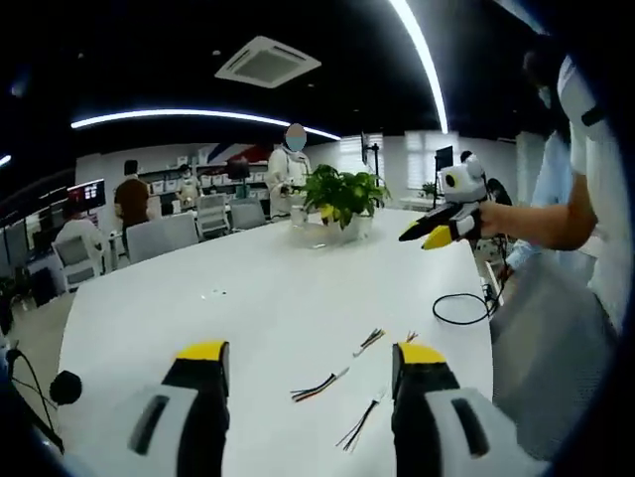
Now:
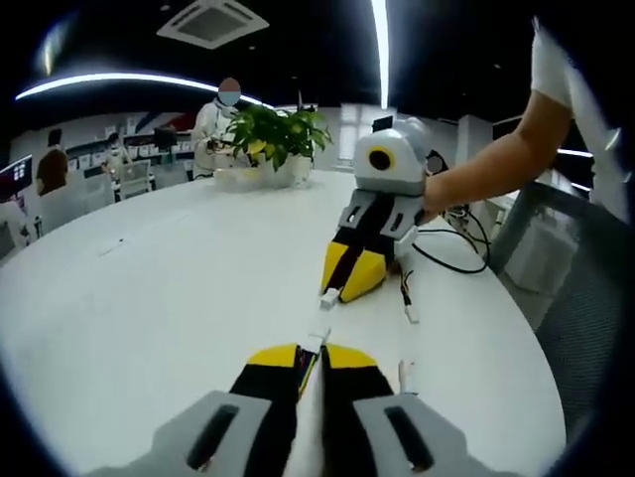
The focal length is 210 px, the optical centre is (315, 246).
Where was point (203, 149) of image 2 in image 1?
[278, 193]
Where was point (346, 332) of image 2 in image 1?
[360, 368]
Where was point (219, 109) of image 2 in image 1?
[288, 155]
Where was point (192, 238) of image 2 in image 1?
[280, 298]
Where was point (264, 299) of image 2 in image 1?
[323, 346]
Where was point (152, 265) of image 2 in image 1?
[254, 317]
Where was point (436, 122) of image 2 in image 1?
[496, 143]
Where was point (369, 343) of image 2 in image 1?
[369, 375]
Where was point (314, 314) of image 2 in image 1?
[347, 356]
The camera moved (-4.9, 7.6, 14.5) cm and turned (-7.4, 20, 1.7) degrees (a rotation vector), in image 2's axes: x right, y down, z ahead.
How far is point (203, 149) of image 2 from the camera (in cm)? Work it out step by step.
In image 1: (278, 193)
Lens distortion: too large to triangulate
Depth by eye ~ 118.5 cm
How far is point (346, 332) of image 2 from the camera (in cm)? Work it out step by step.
In image 1: (360, 368)
Lens distortion: too large to triangulate
Depth by eye ~ 14.0 cm
